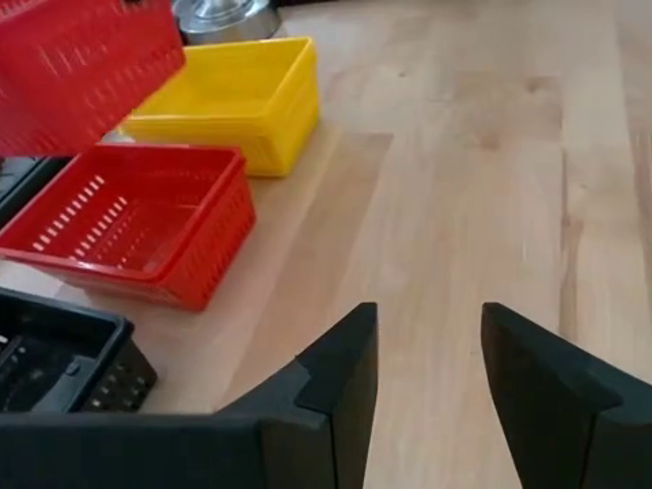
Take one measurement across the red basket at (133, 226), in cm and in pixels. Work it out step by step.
Physical size ≈ 15.4 cm
Edges: (40, 194), (246, 236)
Size in pixels = √((246 - 40)² + (236 - 194)²) = 210 px
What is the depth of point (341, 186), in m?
0.355
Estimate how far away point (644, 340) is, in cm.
23.2
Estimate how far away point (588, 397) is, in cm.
6.1
